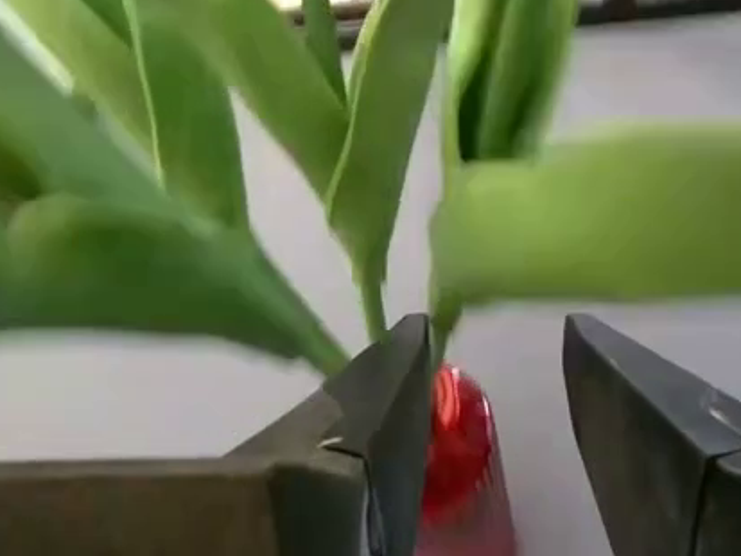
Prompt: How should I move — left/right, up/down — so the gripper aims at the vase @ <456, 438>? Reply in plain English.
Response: 0.3 in to the left and 2.2 in down should do it.

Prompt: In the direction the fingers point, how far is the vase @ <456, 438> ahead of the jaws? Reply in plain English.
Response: The vase @ <456, 438> is 1.6 in ahead.

